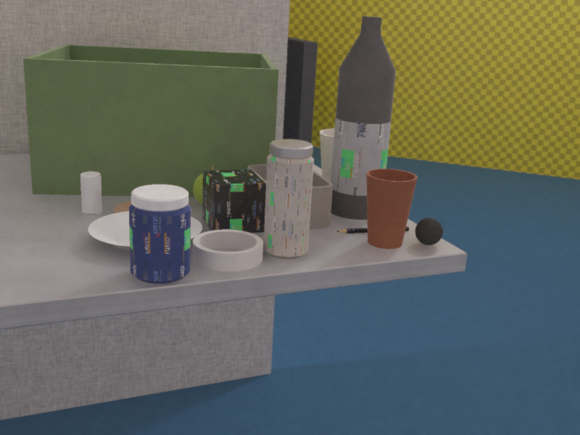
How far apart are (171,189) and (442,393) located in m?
1.193

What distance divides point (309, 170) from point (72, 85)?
0.447 meters

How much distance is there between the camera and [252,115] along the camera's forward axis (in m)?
1.113

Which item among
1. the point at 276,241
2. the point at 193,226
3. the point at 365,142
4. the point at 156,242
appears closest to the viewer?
the point at 156,242

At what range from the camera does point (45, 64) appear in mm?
1055

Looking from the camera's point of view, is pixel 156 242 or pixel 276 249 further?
pixel 276 249

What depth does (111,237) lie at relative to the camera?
928 millimetres

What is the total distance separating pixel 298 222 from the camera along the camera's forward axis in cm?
88.2

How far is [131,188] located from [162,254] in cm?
37.5

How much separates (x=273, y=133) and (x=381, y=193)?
0.893 ft

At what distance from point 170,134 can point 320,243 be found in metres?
0.330

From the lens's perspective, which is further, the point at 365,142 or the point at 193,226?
the point at 365,142

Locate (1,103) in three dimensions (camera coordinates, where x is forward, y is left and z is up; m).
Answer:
(1.343, 0.576, 0.228)

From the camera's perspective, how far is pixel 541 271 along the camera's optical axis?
260.7cm

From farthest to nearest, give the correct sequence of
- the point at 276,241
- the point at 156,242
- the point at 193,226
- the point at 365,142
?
1. the point at 365,142
2. the point at 193,226
3. the point at 276,241
4. the point at 156,242

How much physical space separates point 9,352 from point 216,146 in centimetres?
76.3

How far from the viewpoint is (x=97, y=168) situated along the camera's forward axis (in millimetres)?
1115

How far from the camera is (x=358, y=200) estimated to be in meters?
1.070

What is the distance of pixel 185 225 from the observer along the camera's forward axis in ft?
2.613

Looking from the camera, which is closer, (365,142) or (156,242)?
(156,242)

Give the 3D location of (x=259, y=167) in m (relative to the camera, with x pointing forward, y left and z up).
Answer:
(1.118, 0.050, 0.084)

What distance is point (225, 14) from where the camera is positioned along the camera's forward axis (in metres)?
1.460

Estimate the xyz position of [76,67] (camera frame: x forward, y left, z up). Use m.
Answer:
(1.062, 0.337, 0.236)
